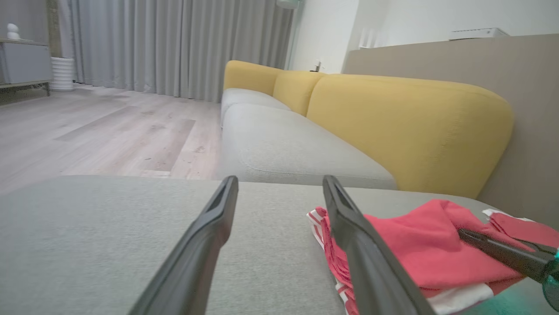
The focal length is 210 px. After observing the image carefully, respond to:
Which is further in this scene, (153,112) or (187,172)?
(153,112)

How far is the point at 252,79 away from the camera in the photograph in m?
2.609

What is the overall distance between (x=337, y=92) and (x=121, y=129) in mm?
1550

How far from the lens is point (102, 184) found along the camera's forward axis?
1.073 ft

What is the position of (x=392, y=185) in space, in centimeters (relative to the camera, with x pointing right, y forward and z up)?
(38.2, 71.2, -6.3)

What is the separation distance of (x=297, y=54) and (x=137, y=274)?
3186 mm

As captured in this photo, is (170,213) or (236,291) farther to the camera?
(170,213)

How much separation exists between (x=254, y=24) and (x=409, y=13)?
7.643 ft

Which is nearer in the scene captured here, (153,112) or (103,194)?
(103,194)

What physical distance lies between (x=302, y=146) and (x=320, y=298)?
559 mm

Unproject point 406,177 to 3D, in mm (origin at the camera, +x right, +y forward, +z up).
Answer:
(445, 738, -38)

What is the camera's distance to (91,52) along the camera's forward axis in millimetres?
2736

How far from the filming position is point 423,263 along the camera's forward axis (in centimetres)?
21.3

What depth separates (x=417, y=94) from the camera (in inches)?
29.39

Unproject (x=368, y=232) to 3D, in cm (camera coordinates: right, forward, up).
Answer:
(3.1, 7.3, -2.3)

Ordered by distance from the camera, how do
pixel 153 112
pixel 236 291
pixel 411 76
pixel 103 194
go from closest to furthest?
pixel 236 291, pixel 103 194, pixel 411 76, pixel 153 112

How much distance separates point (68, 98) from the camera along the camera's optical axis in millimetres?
2042

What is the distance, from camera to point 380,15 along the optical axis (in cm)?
166.1

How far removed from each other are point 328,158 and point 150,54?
336.9 cm

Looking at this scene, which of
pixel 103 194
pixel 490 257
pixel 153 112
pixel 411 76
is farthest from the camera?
pixel 153 112

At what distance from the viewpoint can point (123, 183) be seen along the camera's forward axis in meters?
0.341

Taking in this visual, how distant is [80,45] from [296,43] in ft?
9.520

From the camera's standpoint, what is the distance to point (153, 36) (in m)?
2.866
